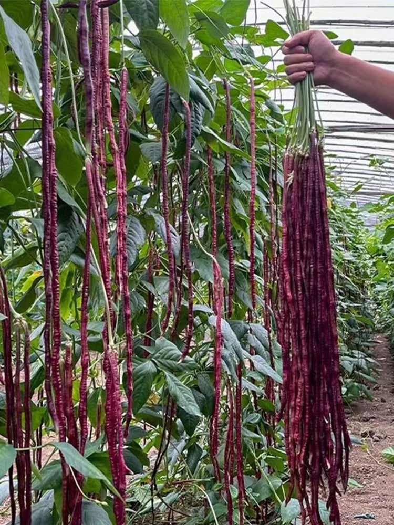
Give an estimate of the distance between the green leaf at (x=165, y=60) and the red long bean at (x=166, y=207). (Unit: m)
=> About 0.3 meters.
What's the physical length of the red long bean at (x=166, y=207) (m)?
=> Approximately 0.4 meters.
